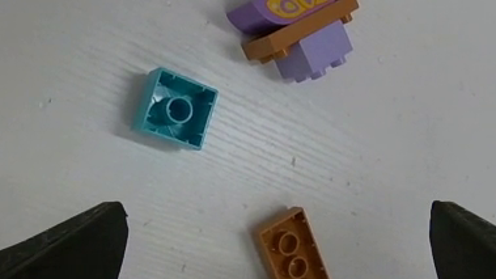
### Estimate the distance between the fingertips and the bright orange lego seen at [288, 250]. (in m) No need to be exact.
Looks like 0.15m.

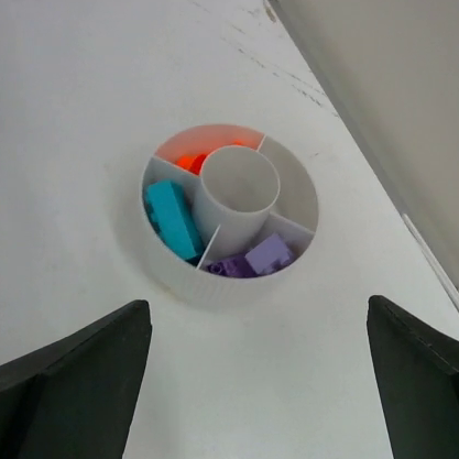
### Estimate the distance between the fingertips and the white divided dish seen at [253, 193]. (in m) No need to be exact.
Looks like 0.23m.

